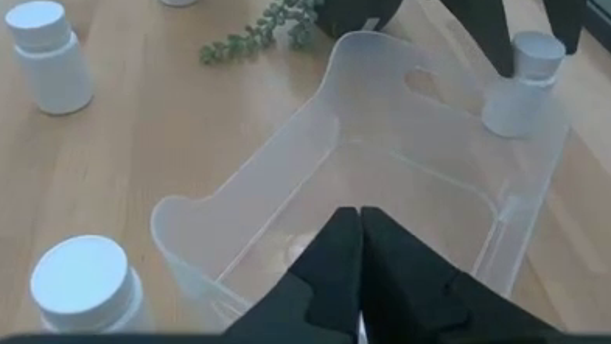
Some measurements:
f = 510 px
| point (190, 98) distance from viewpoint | 38.5 cm |
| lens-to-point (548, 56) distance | 33.4 cm |
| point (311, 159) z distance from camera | 34.4 cm |
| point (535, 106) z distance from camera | 35.6 cm |
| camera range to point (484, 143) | 37.1 cm |
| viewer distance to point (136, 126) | 36.1 cm |
